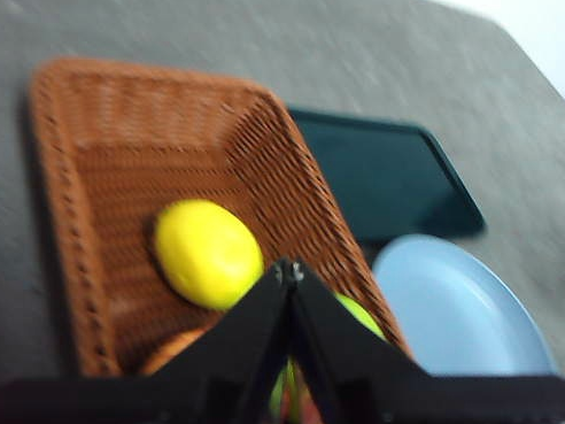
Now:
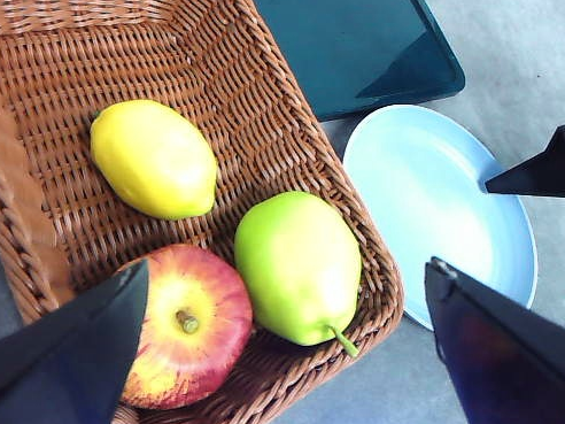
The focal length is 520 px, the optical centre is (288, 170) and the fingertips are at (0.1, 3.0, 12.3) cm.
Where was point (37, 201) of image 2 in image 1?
[101, 280]
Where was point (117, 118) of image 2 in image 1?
[184, 214]
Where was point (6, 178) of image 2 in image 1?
[90, 249]
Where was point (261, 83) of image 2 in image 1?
[304, 202]
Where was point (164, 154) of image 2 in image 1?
[220, 246]
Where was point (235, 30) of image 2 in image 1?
[285, 158]
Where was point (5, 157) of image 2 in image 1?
[89, 234]
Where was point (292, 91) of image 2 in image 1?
[332, 210]
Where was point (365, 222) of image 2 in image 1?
[394, 332]
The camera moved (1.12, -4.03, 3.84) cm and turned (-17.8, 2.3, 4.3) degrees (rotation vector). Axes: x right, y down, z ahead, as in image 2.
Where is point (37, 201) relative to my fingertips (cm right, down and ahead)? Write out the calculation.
Same point in image 1: (101, 280)
Lens distortion: small
Corrected for the turn = (101, 280) rotated by (17.8, -2.3, -4.3) degrees = (84, 132)
Parallax in y = 132 − 201 = -69 px
Pixels from centre = 132 − 170 = -38 px
Depth = (focal length × move down − pixels from centre × move ahead) / parallax = (520 × (-4.03) − (-38) × 3.84) / (-69) = (-2095.6 − (-145.92)) / (-69) = -1949.68 / (-69) = 28.3 cm
Right of the camera = (x − centre x) × depth / focal length = (37 − 288) × 28.3 / 520 = -13.7 cm
Down from the camera = (y − centre y) × depth / focal length = (201 − 170) × 28.3 / 520 = 1.7 cm
Offset = (right, down, depth) − fingertips = (-13.7, 1.7, 28.3) − (0.1, 3.0, 12.3) = (-13.8, -1.3, 16.0) cm
Is that point where the fingertips would close? no
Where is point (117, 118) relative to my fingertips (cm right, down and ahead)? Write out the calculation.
Same point in image 1: (184, 214)
Lens distortion: small
Corrected for the turn = (184, 214) rotated by (17.8, -2.3, -4.3) degrees = (157, 59)
Parallax in y = 59 − 118 = -59 px
Pixels from centre = 59 − 170 = -111 px
Depth = (focal length × move down − pixels from centre × move ahead) / parallax = (520 × (-4.03) − (-111) × 3.84) / (-59) = (-2095.6 − (-426.24)) / (-59) = -1669.36 / (-59) = 28.3 cm
Right of the camera = (x − centre x) × depth / focal length = (117 − 288) × 28.3 / 520 = -9.3 cm
Down from the camera = (y − centre y) × depth / focal length = (118 − 170) × 28.3 / 520 = -2.8 cm
Offset = (right, down, depth) − fingertips = (-9.3, -2.8, 28.3) − (0.1, 3.0, 12.3) = (-9.4, -5.8, 16.0) cm
Is that point where the fingertips would close? no
